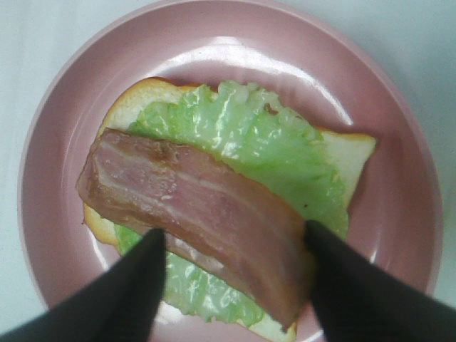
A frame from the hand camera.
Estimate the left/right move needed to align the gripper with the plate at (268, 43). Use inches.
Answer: 0.8 inches right.
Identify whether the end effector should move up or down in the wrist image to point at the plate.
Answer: Up.
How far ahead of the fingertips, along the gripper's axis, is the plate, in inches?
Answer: 3.3 inches.
